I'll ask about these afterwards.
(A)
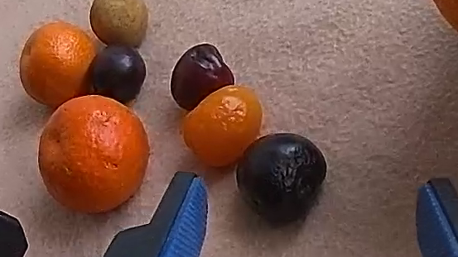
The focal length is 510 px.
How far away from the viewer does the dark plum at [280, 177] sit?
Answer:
144 mm
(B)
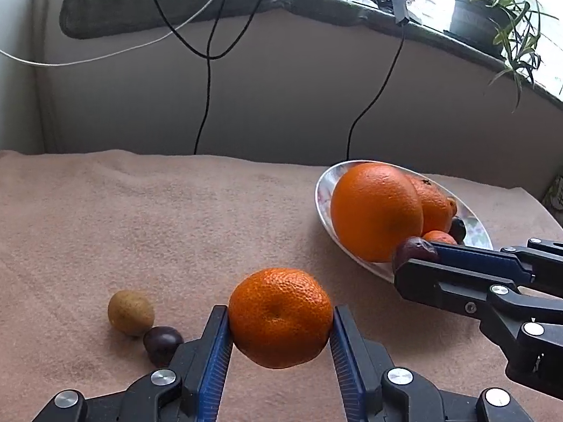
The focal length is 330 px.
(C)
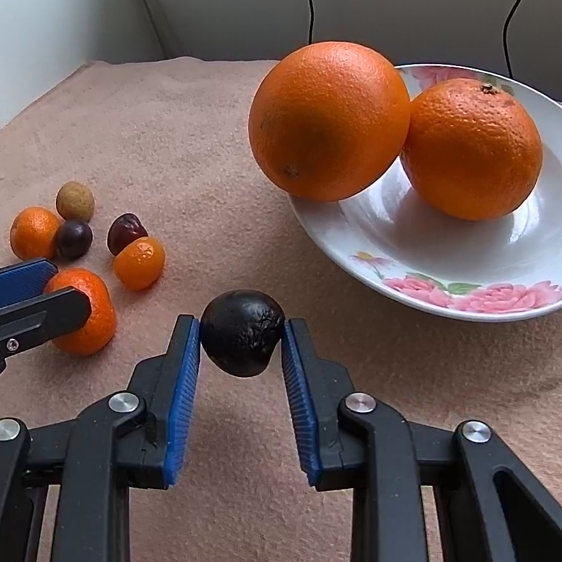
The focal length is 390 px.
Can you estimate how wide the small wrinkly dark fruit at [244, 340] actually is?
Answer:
25 mm
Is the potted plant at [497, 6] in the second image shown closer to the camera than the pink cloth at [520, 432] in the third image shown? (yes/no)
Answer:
no
